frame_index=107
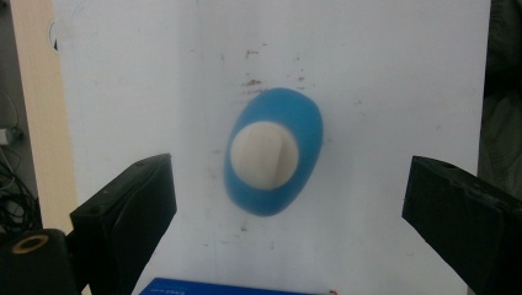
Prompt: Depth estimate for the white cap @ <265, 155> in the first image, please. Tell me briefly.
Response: Around 4.6 inches.

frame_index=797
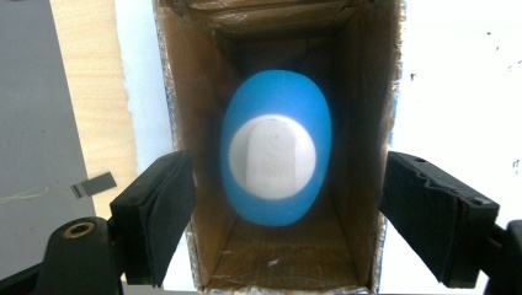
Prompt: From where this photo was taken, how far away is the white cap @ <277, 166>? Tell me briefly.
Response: Depth: 3.8 inches.

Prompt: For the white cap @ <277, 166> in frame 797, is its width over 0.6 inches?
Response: Yes

